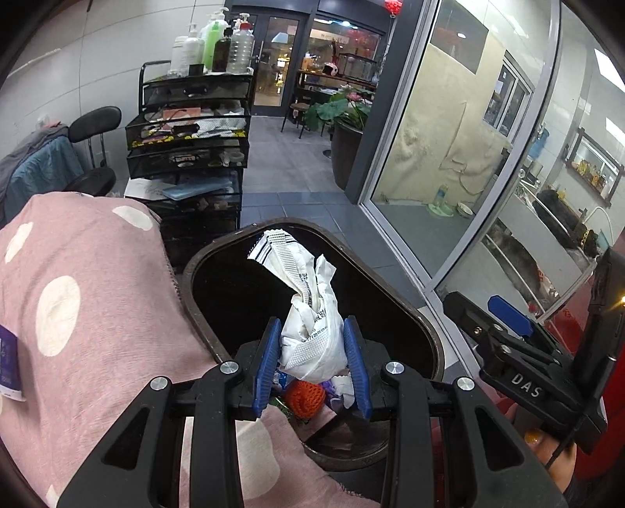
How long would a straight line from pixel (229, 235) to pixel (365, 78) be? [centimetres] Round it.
The 3D distance between pixel (229, 235) and pixel (365, 78) comes to 456 centimetres.
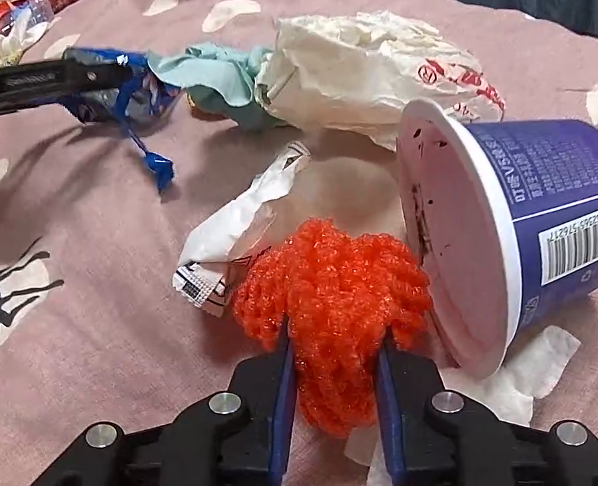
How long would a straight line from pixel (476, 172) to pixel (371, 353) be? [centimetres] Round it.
The 3D distance between pixel (476, 172) and pixel (371, 353) comes to 5 centimetres.
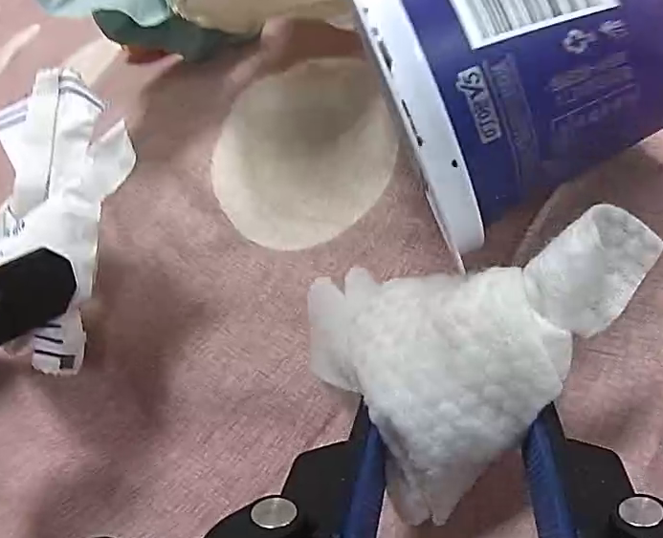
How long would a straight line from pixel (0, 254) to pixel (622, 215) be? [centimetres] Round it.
The 3D distance between pixel (0, 254) and pixel (622, 215) comes to 15 centimetres.
